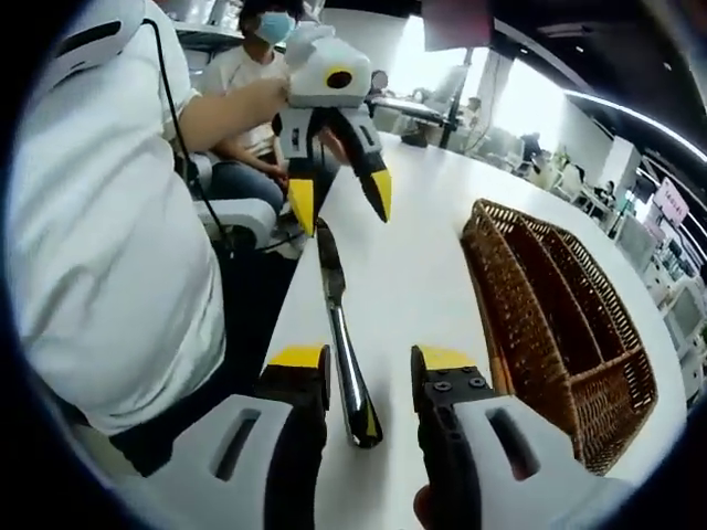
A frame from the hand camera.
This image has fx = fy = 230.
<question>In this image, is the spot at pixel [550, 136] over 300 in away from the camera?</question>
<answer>No.</answer>
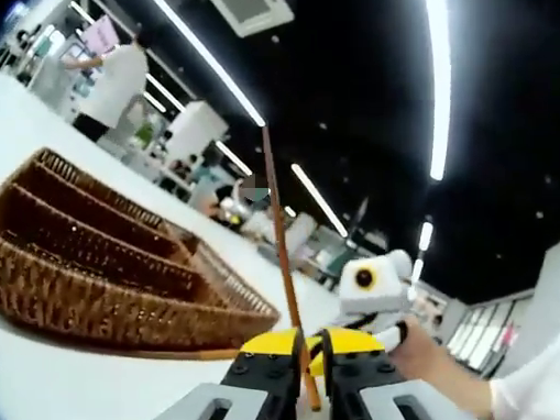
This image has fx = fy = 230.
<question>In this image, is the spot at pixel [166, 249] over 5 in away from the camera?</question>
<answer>Yes.</answer>
